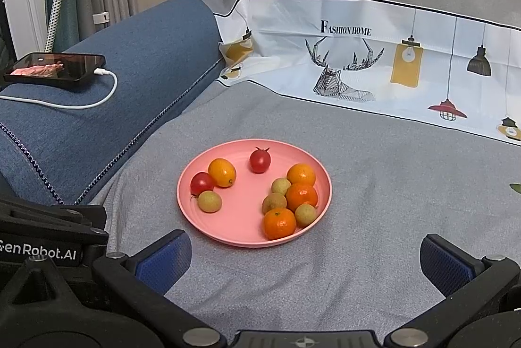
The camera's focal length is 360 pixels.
Before I do anything, I need to know how wide the pink plate at (237, 224) is. (in centimetres) Leave out the unit. Answer: 19.9
Figure out whether the pink plate at (237, 224) or the tomato at (261, 158) is nearer the camera. Answer: pink plate
